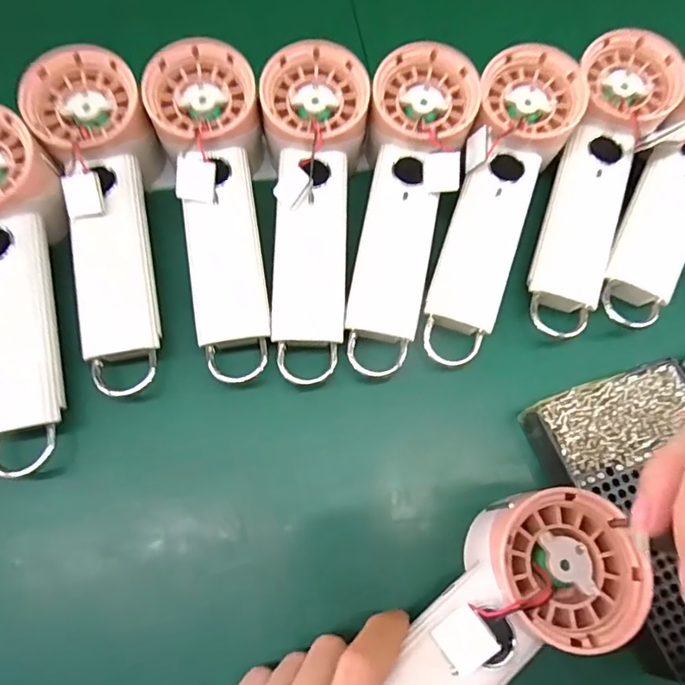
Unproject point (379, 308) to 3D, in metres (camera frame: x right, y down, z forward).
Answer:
(0.021, -0.019, 0.295)

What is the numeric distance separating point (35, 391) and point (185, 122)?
17.2cm

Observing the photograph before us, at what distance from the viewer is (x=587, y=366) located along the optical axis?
0.998ft

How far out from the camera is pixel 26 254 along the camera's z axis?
0.282 meters

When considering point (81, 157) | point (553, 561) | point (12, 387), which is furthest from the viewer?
point (81, 157)

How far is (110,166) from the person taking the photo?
0.293 m

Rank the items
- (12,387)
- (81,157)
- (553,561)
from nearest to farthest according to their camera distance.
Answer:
(553,561)
(12,387)
(81,157)

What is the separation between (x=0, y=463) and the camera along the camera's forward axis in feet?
0.860

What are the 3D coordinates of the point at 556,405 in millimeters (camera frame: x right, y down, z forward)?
(113, 33, 273)

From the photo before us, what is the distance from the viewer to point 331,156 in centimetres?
30.3

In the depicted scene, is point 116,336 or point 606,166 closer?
point 116,336

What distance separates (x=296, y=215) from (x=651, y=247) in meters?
0.213

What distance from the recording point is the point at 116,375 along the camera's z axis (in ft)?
0.955

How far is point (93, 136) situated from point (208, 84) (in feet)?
0.238

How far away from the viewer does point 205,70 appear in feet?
1.013

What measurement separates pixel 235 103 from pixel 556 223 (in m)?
0.204

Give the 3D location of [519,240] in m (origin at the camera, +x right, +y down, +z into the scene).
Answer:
(0.106, -0.061, 0.308)

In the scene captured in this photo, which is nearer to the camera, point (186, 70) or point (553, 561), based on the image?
point (553, 561)

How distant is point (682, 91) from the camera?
1.016 ft

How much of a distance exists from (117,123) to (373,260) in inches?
6.51

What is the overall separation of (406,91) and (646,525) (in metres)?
0.263

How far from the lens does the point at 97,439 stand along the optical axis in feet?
0.925
